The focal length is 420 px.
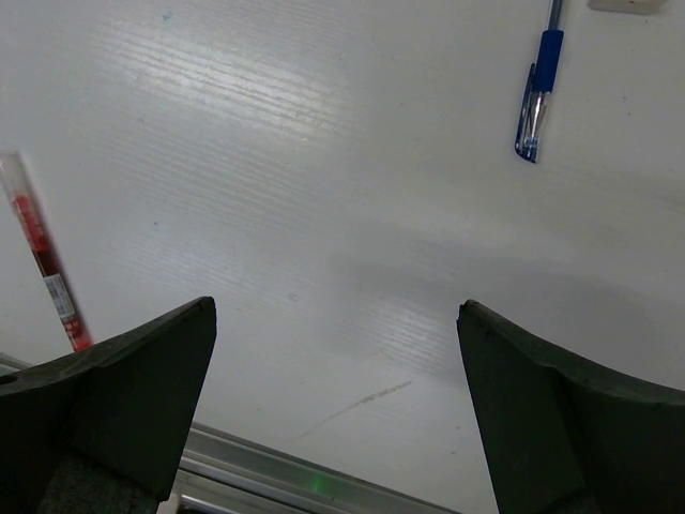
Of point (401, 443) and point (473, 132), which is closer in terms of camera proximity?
point (473, 132)

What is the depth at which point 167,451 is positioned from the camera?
0.367 ft

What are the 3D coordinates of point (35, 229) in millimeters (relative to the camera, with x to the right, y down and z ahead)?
(-211, -16, 277)

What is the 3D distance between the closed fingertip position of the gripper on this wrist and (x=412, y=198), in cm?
11.6

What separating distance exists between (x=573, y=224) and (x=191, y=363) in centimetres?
21.3

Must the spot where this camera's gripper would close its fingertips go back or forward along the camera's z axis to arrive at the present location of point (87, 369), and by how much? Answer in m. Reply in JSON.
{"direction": "back", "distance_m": 0.067}

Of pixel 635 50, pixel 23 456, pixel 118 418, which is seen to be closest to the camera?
pixel 23 456

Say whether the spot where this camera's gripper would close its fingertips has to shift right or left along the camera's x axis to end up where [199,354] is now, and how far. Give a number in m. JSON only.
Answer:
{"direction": "left", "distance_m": 0.043}

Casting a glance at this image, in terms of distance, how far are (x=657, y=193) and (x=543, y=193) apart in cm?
6.1

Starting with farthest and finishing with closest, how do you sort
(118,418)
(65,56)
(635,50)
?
(65,56)
(635,50)
(118,418)

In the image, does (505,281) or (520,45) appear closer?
(520,45)

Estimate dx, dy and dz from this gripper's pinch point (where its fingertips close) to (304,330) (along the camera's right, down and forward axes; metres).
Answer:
(-0.025, 0.031, 0.125)

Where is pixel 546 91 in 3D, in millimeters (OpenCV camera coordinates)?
(102, -85, 218)

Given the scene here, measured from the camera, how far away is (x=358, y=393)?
0.925 ft

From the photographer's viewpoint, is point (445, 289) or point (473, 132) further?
point (445, 289)

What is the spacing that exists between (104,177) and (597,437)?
0.289 meters

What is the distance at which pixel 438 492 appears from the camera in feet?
0.968

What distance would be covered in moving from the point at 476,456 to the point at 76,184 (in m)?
0.320

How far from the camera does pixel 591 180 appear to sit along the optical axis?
23.1 centimetres

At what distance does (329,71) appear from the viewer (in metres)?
0.232

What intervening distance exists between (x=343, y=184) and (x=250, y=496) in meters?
0.249

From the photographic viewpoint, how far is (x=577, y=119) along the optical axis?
0.734ft

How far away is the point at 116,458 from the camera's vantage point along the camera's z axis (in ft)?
0.290

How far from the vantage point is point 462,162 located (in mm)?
236

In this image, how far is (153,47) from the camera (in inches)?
9.45

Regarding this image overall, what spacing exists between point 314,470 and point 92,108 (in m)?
0.284

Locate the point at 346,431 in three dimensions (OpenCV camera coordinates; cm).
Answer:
(-0.4, 12.3, 29.1)
